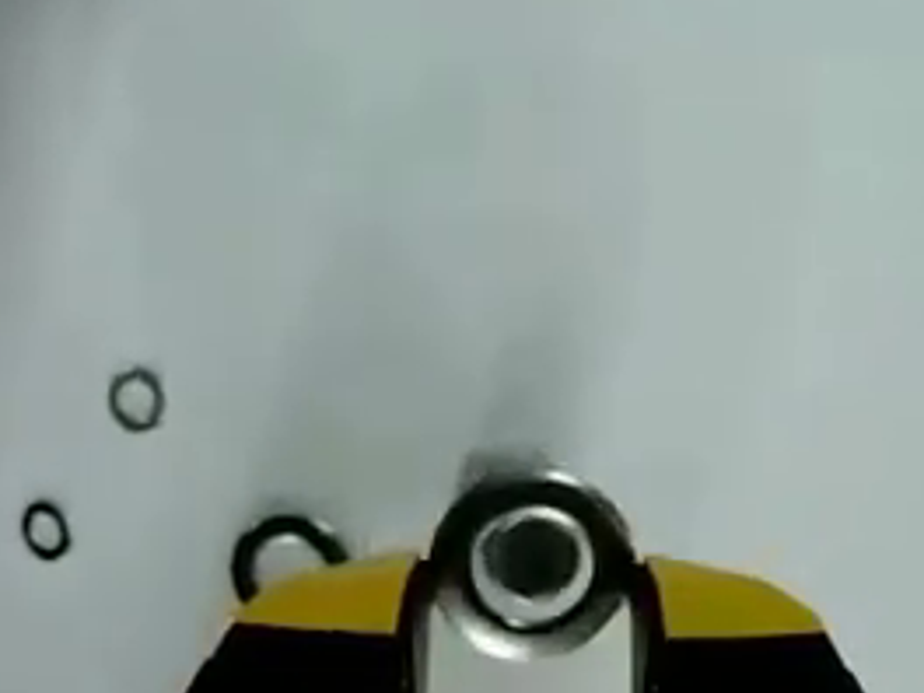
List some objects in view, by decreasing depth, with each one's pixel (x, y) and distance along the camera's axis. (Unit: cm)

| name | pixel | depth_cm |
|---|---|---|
| black ring | [295, 526] | 18.4 |
| black ring | [43, 526] | 18.0 |

